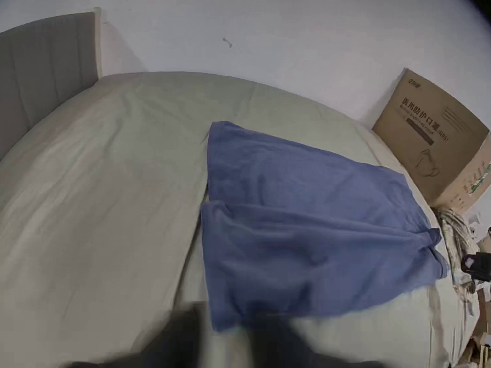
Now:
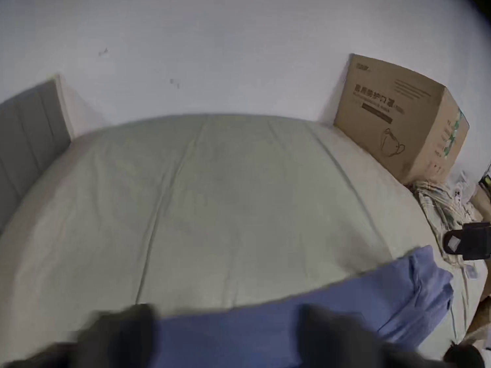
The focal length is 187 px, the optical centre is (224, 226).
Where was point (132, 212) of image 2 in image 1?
[176, 152]
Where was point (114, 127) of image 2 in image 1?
[150, 72]
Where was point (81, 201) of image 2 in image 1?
[106, 131]
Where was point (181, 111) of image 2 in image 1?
[227, 72]
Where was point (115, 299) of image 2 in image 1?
[144, 260]
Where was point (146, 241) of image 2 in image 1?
[196, 189]
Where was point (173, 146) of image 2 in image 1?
[222, 99]
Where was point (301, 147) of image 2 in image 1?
[349, 140]
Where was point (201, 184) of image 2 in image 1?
[260, 143]
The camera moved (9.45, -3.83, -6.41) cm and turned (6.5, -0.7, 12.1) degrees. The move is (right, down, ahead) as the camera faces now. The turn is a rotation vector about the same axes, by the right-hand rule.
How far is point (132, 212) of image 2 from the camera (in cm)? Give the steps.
Match in image 1: (176, 152)
Lens distortion: too large to triangulate
Depth by eye ≈ 34.9 cm
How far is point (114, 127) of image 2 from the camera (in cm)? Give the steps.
Match in image 1: (150, 72)
Lens distortion: too large to triangulate
Depth by eye ≈ 73.2 cm
